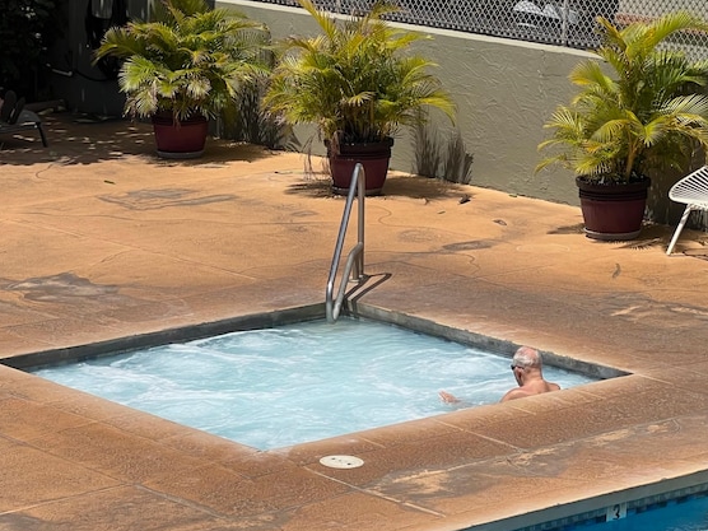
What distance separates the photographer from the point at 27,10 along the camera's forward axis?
1903 cm

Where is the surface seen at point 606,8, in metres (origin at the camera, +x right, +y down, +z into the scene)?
(2.18, -2.21, 14.30)

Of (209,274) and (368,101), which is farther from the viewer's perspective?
(368,101)

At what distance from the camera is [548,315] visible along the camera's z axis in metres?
11.0

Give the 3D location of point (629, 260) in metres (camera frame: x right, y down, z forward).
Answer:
(2.10, -0.04, 12.62)

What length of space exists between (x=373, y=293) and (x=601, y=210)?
2451 millimetres

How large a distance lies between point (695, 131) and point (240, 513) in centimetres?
639

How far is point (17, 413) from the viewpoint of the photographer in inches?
350

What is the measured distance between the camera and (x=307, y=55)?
1464 cm

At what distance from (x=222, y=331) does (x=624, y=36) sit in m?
4.49

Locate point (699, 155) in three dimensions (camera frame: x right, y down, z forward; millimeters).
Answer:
(2766, -876, 13288)

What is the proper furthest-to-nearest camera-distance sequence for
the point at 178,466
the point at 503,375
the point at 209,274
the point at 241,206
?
1. the point at 241,206
2. the point at 209,274
3. the point at 503,375
4. the point at 178,466

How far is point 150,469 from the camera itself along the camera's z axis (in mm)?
8035

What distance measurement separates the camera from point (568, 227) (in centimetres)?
1372

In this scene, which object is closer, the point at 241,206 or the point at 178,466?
the point at 178,466

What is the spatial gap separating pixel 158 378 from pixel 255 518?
284 centimetres

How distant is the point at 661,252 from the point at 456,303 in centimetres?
228

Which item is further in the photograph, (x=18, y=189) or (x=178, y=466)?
(x=18, y=189)

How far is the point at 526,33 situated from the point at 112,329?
580 centimetres

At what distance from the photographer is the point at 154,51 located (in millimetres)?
16563

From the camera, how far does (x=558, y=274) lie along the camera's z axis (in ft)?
39.9

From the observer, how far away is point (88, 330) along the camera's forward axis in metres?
10.6

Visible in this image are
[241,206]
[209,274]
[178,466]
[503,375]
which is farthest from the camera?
[241,206]
